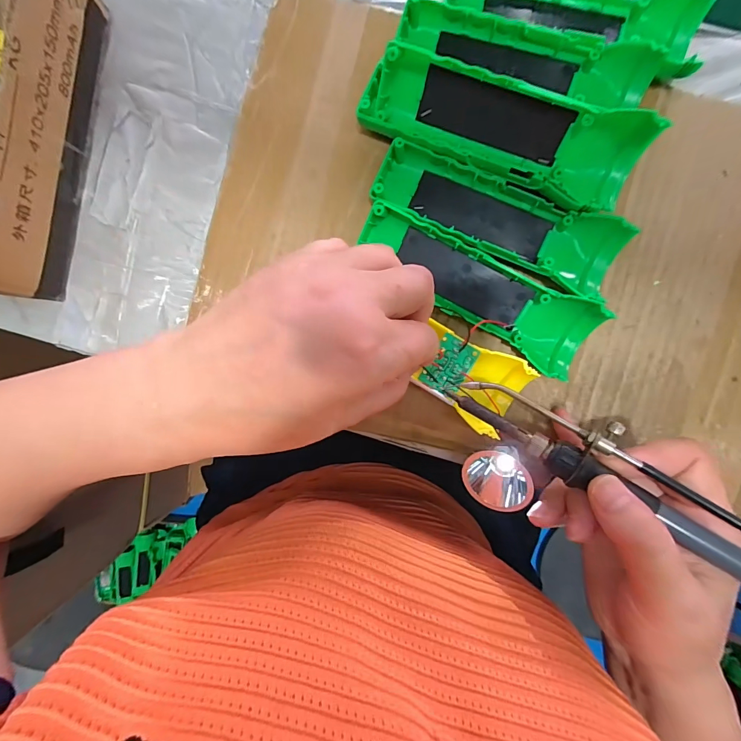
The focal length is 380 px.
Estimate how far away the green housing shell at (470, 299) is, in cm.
24.8
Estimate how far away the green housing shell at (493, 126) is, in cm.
23.4
